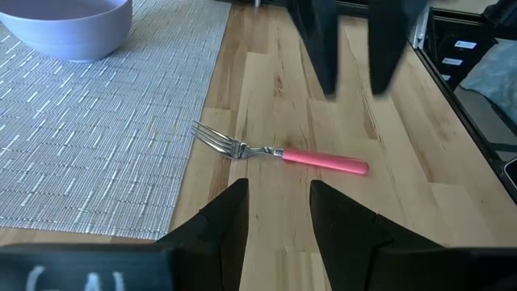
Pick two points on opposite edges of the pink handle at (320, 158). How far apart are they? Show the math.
Real size ≈ 9.3 cm
Opposite edges: (284, 152), (368, 168)
Size in pixels = √((368 − 284)² + (168 − 152)²) = 86 px
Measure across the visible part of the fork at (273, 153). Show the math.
Real size ≈ 19.2 cm
Opposite edges: (194, 135), (362, 174)
Size in pixels = √((362 − 194)² + (174 − 135)²) = 172 px
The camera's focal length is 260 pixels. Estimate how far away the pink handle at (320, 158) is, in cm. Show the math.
Depth = focal length × real size ÷ size in pixels = 260 × 9.3 ÷ 86 = 28.1 cm
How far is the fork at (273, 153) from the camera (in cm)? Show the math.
Depth = focal length × real size ÷ size in pixels = 260 × 19.2 ÷ 172 = 29.0 cm
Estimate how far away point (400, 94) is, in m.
0.398
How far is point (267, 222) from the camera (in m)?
0.238
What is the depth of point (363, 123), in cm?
34.4
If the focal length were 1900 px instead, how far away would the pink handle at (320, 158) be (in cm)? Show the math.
Depth = focal length × real size ÷ size in pixels = 1900 × 9.3 ÷ 86 = 205.5 cm
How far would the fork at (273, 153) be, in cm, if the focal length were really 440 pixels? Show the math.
Depth = focal length × real size ÷ size in pixels = 440 × 19.2 ÷ 172 = 49.1 cm
